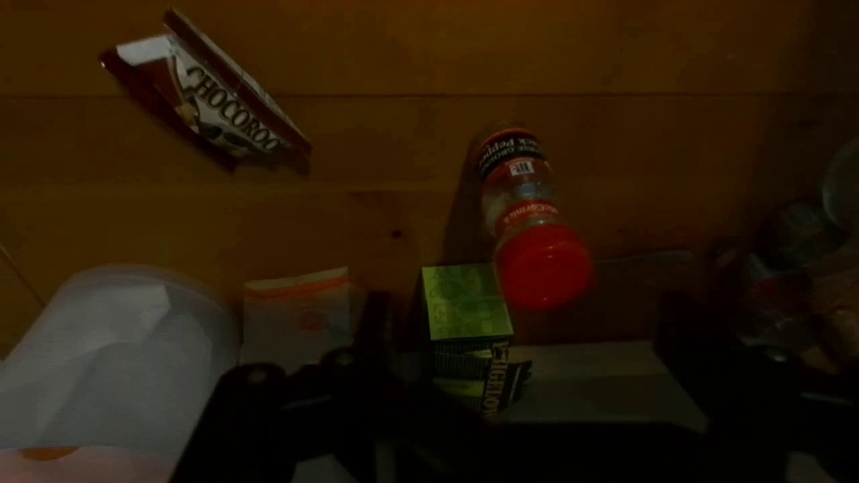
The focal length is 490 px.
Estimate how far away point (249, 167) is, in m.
0.368
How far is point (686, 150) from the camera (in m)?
0.389
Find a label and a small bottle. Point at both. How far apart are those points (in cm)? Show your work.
Label: pixel (511, 145), depth: about 34.4 cm
Small bottle: pixel (544, 267), depth: about 26.8 cm
Gap in the image plane: about 8.2 cm
Depth gap = 34.4 - 26.8 = 7.6 cm
Total distance = sqrt(gap in the image plane^2 + depth gap^2) = sqrt(8.2^2 + 7.6^2) = 11.2 cm
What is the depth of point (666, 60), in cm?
33.4
